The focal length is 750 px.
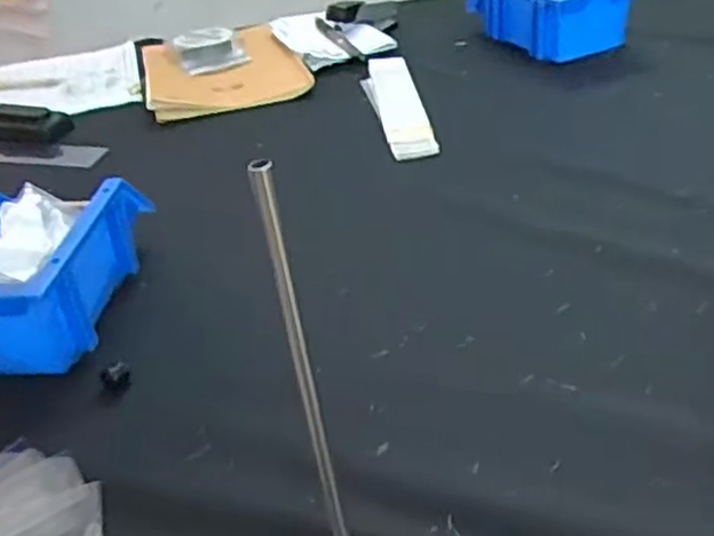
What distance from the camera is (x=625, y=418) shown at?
1.407ft

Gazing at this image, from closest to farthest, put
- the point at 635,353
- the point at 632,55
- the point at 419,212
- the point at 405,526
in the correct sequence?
the point at 405,526, the point at 635,353, the point at 419,212, the point at 632,55

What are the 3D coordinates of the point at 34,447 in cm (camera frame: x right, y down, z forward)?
(-19.0, 10.5, 44.5)

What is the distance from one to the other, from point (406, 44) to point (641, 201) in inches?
16.70

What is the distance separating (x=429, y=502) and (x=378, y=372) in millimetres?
102

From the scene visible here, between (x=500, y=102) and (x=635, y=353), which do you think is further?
(x=500, y=102)

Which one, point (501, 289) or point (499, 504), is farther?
point (501, 289)

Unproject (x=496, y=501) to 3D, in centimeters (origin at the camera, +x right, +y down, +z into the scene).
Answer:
(7.3, 12.2, 39.5)

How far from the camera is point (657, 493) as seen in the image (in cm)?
38.8

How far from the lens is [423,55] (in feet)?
2.933

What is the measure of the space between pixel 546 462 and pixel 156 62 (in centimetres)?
74.4

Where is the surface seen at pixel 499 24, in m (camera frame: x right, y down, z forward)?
(0.172, -0.293, 0.908)

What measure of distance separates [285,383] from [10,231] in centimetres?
22.6

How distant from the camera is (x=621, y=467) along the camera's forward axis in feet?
1.321

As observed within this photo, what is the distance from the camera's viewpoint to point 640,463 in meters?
0.403

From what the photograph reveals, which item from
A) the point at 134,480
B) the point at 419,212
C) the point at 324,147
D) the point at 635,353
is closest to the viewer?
the point at 134,480

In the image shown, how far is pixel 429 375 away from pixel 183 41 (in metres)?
0.652

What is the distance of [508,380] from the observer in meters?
0.464

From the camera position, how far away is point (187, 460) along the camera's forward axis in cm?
43.4

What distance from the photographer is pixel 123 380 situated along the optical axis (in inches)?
18.98

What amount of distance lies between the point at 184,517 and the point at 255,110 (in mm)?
528

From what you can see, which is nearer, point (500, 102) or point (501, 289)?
point (501, 289)

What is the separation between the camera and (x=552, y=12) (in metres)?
0.821
